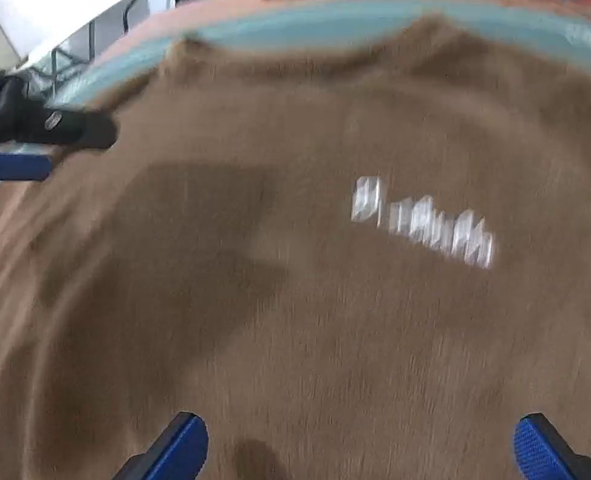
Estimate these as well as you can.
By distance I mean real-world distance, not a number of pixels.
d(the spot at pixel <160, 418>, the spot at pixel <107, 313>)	0.065 meters
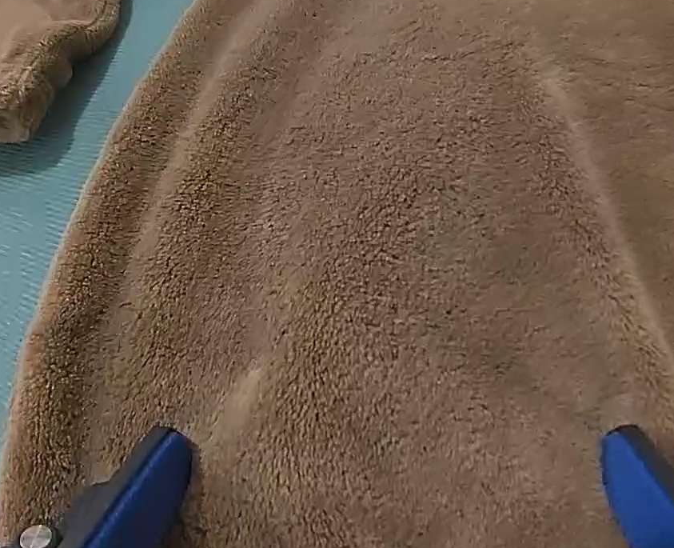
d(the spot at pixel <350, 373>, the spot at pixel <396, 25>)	0.128 meters
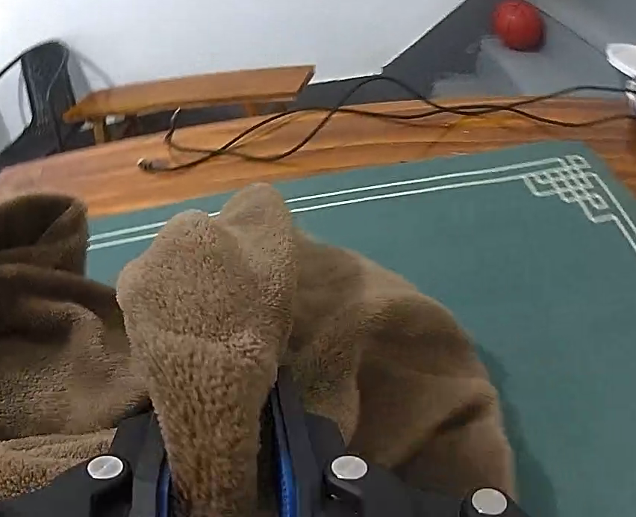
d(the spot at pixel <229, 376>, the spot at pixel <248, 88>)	1.437 meters
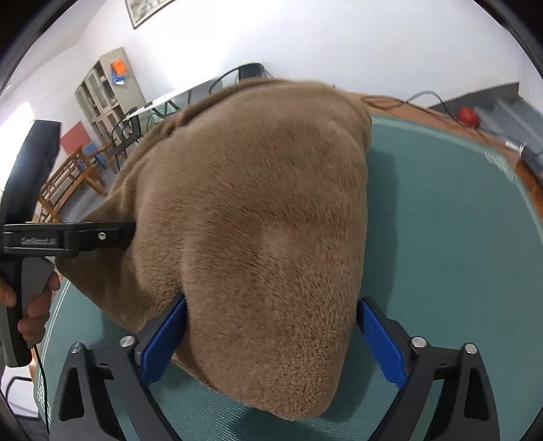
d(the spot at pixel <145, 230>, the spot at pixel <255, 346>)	0.091 meters
